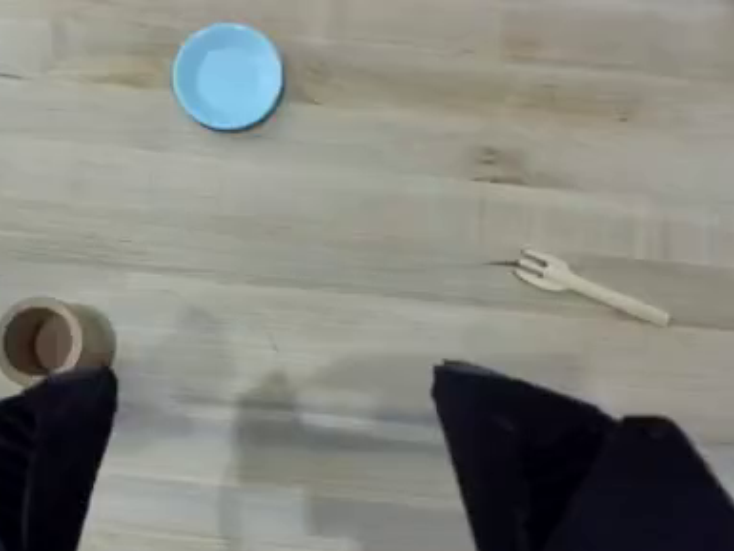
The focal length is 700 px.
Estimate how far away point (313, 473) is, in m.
0.494
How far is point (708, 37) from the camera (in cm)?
51.5
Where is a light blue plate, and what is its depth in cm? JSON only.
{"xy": [229, 63], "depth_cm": 50.9}
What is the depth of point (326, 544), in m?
0.490
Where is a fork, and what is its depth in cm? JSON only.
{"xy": [542, 269], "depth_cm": 49.9}
